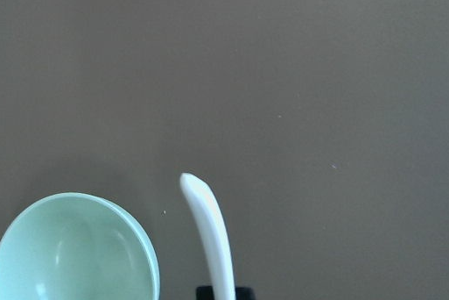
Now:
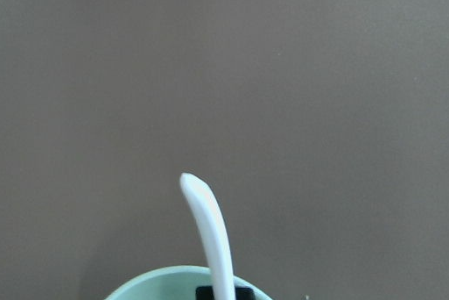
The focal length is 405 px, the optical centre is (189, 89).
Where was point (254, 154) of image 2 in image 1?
[130, 114]
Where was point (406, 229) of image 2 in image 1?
[232, 158]
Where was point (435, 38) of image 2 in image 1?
[253, 17]
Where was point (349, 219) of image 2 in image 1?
[194, 155]
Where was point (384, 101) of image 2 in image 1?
[218, 67]
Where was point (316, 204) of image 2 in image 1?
[172, 146]
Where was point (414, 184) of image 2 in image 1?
[237, 126]
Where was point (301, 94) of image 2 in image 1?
[161, 67]
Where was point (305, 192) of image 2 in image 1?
[165, 138]
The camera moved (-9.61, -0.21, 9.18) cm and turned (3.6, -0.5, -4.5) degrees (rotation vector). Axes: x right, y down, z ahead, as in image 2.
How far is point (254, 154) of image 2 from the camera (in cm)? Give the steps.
Same point in image 1: (130, 114)
Lens distortion: small
Corrected for the turn = (130, 114) rotated by (-3.6, 0.5, 4.5) degrees = (130, 135)
Parallax in x = 130 − 254 = -124 px
Pixels from centre = 130 − 189 = -59 px
Depth = (focal length × move right − pixels from centre × move ahead) / parallax = (405 × (-9.61) − (-59) × 9.18) / (-124) = (-3892.05 − (-541.62)) / (-124) = -3350.43 / (-124) = 27.0 cm
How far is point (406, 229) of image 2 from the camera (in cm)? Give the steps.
Same point in image 1: (232, 158)
Lens distortion: small
Corrected for the turn = (232, 158) rotated by (-3.6, 0.5, 4.5) degrees = (230, 188)
Parallax in x = 230 − 406 = -176 px
Pixels from centre = 230 − 189 = 41 px
Depth = (focal length × move right − pixels from centre × move ahead) / parallax = (405 × (-9.61) − 41 × 9.18) / (-176) = (-3892.05 − 376.38) / (-176) = -4268.43 / (-176) = 24.3 cm
